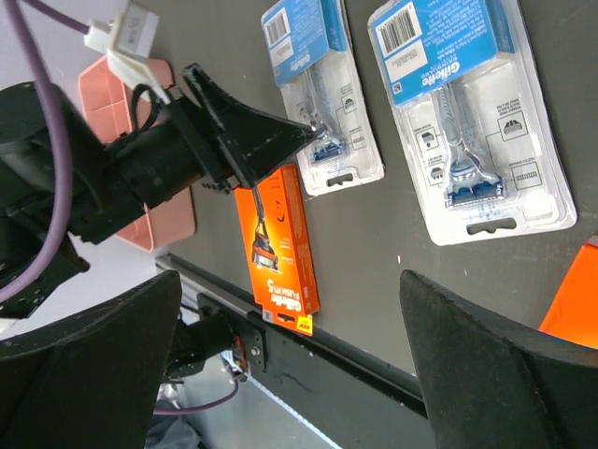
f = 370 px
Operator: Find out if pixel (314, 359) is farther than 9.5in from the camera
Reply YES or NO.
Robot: YES
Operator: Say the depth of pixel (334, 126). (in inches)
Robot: 14.1in
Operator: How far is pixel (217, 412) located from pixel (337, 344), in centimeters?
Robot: 45.8cm
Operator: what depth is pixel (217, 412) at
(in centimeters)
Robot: 76.5cm
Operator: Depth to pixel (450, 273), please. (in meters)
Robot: 0.305m
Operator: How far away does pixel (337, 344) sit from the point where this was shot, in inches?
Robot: 17.6in
